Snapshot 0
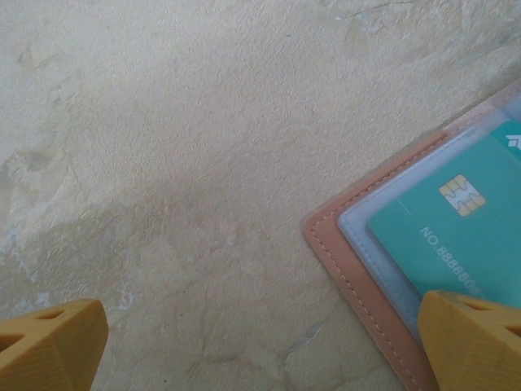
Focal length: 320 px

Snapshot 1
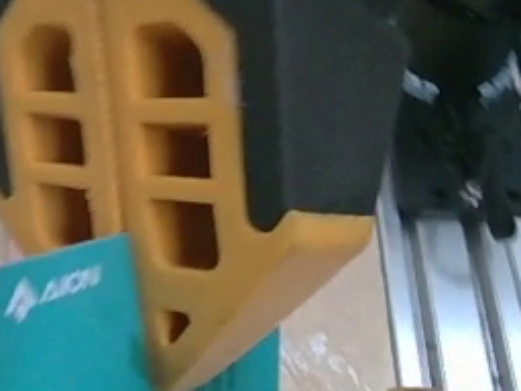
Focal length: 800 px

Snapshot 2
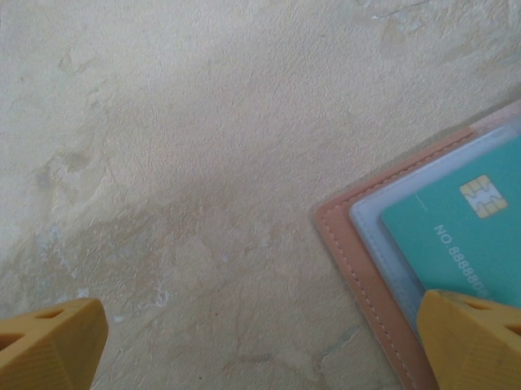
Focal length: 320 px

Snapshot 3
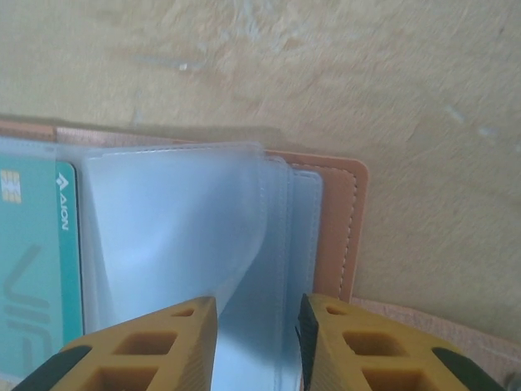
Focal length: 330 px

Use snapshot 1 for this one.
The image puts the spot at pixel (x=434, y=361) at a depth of 38 cm.
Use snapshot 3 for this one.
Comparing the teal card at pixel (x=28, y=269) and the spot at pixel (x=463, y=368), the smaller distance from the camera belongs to the spot at pixel (x=463, y=368).
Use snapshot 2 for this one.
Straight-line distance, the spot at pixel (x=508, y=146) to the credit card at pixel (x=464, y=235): 3 cm.
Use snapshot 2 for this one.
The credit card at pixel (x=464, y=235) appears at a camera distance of 9 cm.
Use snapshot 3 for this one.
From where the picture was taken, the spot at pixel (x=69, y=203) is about 11 cm away.
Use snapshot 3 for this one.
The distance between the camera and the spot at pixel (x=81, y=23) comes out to 10 cm.
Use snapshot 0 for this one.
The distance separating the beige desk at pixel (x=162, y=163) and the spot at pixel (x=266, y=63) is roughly 6 cm.
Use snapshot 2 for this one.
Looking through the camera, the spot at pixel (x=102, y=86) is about 15 cm away.
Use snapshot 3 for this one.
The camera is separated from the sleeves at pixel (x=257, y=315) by 10 cm.
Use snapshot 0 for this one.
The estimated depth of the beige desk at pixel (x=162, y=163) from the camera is 13 cm.
